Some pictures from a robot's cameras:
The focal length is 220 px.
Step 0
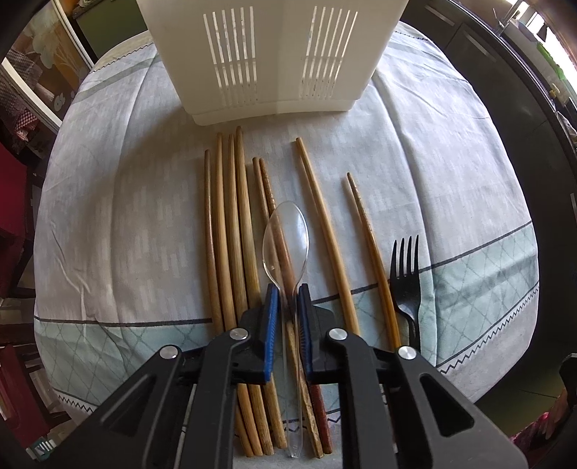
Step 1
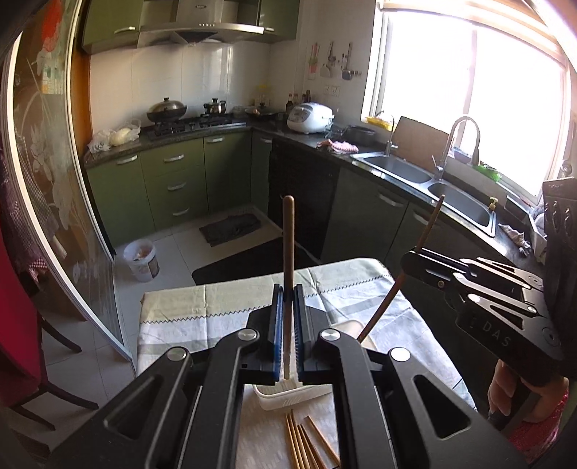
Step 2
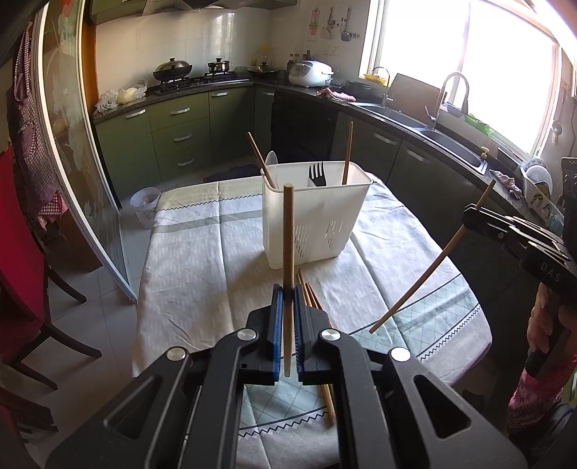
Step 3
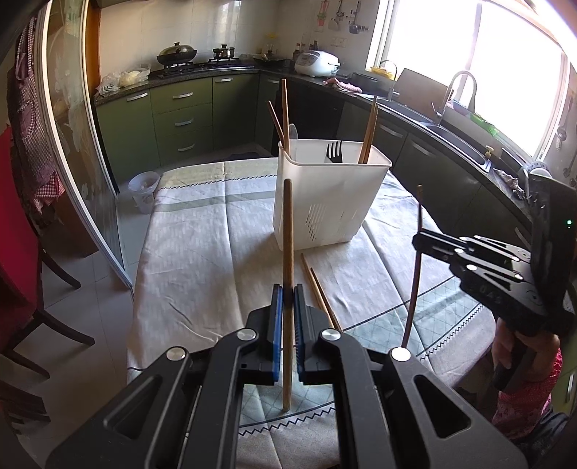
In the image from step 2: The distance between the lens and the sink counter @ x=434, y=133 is 39.8in.
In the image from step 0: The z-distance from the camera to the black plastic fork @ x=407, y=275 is 5.6in.
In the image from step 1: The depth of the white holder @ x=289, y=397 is 8.8in.
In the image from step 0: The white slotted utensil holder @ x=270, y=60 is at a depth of 4.0in.
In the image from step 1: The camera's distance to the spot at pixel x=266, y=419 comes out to 10.4in.
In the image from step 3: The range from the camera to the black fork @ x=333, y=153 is 11.8in.
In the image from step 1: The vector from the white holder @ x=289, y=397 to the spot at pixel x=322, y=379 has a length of 8.4in.
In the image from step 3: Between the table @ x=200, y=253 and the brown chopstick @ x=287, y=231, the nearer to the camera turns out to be the brown chopstick.
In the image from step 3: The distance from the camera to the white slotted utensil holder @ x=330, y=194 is 10.9in.
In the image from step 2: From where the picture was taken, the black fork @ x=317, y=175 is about 12.9in away.
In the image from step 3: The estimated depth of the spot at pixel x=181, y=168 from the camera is 18.7in.
